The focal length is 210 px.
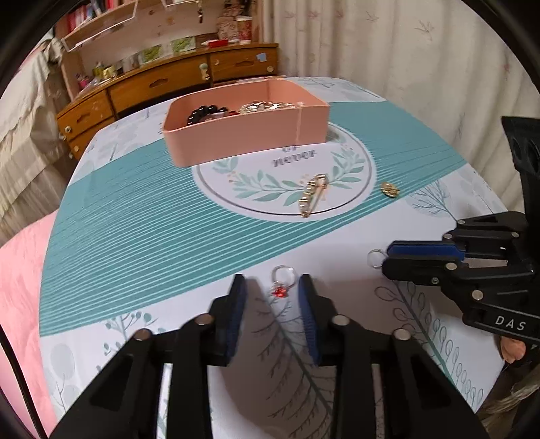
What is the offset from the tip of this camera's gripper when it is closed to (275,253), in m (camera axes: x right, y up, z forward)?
(0.005, 0.018, 0.014)

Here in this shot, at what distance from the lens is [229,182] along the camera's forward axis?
0.187 meters

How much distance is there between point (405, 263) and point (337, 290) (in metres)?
0.049

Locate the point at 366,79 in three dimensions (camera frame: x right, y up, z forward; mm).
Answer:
(315, 485, 486)

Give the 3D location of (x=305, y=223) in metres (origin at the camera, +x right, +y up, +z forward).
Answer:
(0.028, 0.005, 0.160)

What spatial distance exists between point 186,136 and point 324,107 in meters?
0.145

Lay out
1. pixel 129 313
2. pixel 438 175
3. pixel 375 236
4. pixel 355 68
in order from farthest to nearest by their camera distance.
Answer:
1. pixel 355 68
2. pixel 438 175
3. pixel 375 236
4. pixel 129 313

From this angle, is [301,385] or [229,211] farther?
[229,211]

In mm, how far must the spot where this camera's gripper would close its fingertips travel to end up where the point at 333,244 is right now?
56

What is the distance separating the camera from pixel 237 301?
97 millimetres

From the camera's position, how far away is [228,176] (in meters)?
0.193

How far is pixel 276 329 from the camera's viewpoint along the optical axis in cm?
11.5

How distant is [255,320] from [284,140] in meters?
0.183

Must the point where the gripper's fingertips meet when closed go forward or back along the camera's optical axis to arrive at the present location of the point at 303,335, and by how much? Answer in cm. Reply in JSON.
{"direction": "back", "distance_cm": 1.9}

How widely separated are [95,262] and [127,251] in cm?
4.0

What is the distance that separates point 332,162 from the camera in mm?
205

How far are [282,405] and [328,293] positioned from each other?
78mm

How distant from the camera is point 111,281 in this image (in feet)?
0.422

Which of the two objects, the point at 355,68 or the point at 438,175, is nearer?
the point at 438,175

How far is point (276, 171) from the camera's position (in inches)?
7.71

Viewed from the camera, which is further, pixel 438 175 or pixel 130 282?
pixel 438 175

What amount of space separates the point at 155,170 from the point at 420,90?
22.85 inches

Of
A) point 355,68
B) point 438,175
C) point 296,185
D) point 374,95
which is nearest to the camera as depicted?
point 296,185

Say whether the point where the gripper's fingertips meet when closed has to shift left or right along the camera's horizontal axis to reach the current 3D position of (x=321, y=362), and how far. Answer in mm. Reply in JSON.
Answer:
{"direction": "right", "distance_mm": 20}

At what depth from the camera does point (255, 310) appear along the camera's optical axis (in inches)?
4.78

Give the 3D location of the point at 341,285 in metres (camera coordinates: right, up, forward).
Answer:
(0.048, -0.038, 0.129)

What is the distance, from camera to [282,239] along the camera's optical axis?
15.1cm
